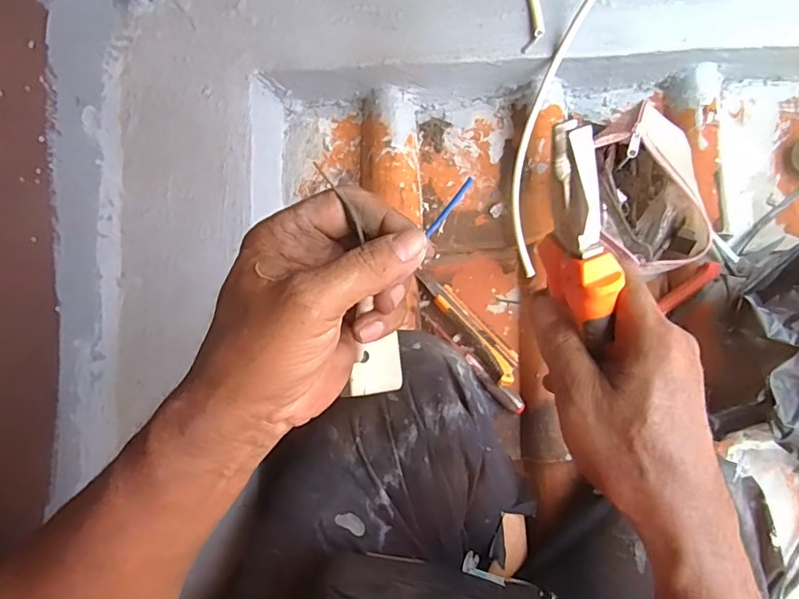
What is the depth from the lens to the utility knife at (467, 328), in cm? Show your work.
Edge pixels: (419, 271), (513, 383)
Real span across the line of sight ≈ 17.1 cm
Span in the image = √((513 - 419)² + (383 - 271)²) = 146 px
Focal length ≈ 510 px
Distance from the camera = focal length · real span / span in the image = 510 · 17.1 / 146 = 59.7 cm
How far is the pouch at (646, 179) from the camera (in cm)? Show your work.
Edge pixels: (625, 111), (669, 273)
Real span across the line of sight ≈ 18.3 cm
Span in the image = √((669 - 625)² + (273 - 111)²) = 168 px
Distance from the camera = focal length · real span / span in the image = 510 · 18.3 / 168 = 55.6 cm
